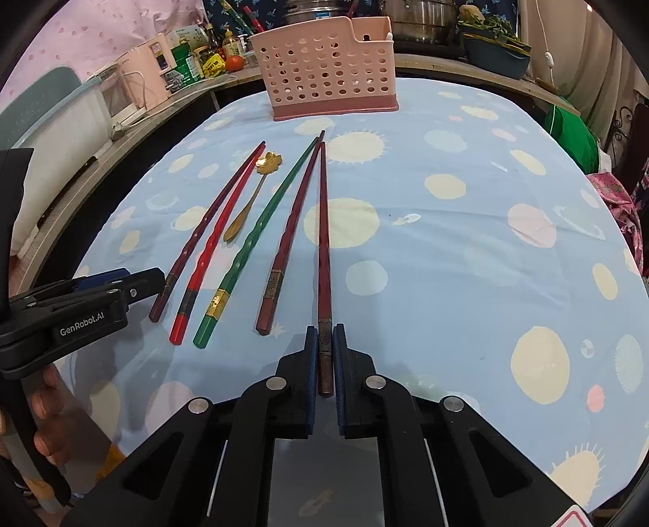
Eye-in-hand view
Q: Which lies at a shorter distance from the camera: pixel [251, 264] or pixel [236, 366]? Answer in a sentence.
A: The closer one is pixel [236, 366].
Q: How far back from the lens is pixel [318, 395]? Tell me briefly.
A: Somewhere near 0.112 m.
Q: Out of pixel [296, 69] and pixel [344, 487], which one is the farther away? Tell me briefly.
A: Pixel [296, 69], I'd say.
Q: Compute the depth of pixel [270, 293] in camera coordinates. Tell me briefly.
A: Approximately 0.145 m.
